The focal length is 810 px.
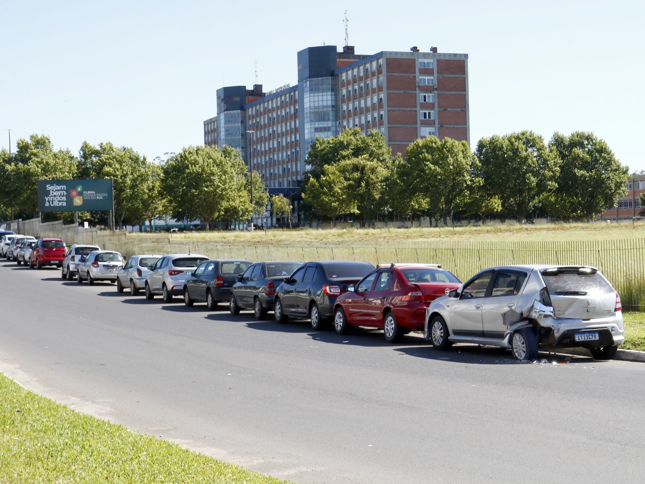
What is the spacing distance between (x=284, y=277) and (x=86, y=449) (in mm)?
14996

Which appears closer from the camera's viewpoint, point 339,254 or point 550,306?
point 550,306

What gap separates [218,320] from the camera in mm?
21760

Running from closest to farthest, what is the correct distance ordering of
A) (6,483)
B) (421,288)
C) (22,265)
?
1. (6,483)
2. (421,288)
3. (22,265)

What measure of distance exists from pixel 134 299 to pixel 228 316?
307 inches

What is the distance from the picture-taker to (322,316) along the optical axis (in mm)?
18906

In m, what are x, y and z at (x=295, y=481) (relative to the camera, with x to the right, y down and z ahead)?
(-0.21, 1.89, 6.39)

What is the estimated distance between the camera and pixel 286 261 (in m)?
23.7

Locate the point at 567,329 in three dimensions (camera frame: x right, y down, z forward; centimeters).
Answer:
(384, 137, 1264)

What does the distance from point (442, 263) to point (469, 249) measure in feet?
6.08

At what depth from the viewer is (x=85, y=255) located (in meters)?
41.5

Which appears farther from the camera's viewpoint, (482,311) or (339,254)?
(339,254)

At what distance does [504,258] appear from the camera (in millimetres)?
28028

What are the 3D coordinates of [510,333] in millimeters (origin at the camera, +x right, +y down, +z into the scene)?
(3074, 1486, 13170)

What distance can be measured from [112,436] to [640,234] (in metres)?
56.8

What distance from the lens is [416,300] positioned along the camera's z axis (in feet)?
52.1

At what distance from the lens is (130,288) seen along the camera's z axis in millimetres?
32141

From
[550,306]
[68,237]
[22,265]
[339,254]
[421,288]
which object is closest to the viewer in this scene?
[550,306]

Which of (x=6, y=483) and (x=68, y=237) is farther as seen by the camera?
(x=68, y=237)

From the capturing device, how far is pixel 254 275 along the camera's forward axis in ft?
75.8

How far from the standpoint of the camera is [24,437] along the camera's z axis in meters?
7.38

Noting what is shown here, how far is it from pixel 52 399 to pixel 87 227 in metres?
62.3

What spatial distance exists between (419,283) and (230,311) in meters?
8.86
